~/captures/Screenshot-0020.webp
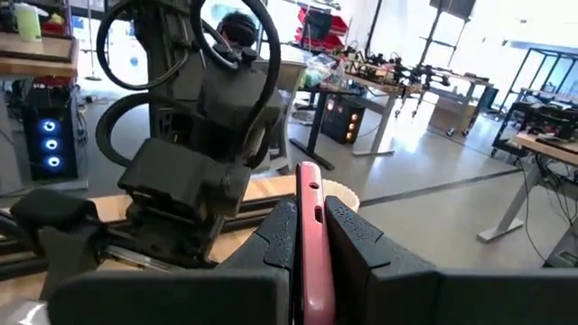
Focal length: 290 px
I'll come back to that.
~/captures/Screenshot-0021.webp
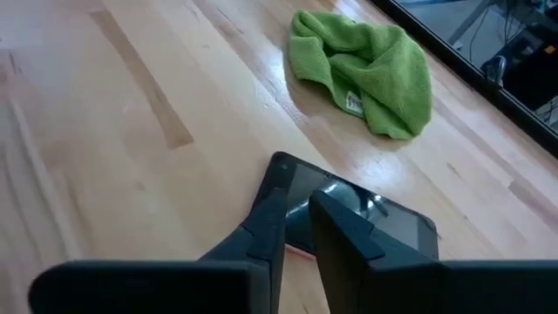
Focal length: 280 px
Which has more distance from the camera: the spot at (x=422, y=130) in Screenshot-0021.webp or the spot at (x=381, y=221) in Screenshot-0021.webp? spot at (x=422, y=130) in Screenshot-0021.webp
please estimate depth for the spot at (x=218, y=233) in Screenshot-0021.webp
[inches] 7.4
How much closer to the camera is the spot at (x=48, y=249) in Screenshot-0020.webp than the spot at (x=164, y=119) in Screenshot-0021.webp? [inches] 1.8
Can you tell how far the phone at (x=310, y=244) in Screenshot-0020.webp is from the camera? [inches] 3.2
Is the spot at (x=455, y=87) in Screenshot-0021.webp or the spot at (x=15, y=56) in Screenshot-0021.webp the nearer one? spot at (x=15, y=56) in Screenshot-0021.webp
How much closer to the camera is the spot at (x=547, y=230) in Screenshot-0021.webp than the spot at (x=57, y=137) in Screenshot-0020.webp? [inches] 59.5
